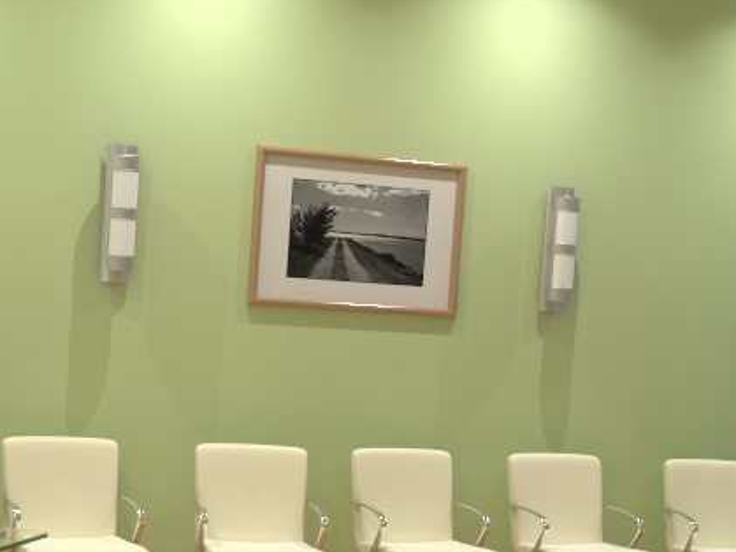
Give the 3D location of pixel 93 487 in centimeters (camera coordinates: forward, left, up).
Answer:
(645, 115, -89)

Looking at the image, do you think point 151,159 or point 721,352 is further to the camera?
point 721,352

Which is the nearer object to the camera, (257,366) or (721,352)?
(257,366)

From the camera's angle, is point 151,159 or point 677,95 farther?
point 677,95

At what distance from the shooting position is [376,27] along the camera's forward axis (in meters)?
7.05

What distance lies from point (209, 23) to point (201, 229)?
0.88 m

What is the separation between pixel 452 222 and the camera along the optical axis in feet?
23.6

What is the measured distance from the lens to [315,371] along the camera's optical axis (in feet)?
22.9

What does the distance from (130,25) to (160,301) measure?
1168 millimetres

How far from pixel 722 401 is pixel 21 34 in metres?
3.76

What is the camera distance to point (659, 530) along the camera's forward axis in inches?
300

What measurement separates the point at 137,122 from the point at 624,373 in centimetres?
262

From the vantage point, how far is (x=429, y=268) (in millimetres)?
7158

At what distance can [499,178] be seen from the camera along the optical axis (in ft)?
23.9

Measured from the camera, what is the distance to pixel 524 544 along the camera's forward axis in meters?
7.00

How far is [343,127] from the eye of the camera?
701 centimetres

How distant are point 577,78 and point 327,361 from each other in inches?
70.2

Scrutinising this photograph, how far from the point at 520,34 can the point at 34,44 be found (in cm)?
222

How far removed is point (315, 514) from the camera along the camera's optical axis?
700 cm

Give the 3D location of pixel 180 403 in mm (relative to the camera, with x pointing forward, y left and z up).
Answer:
(6772, 822, -557)

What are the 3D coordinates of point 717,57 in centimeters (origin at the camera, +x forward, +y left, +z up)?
(765, -168, 104)
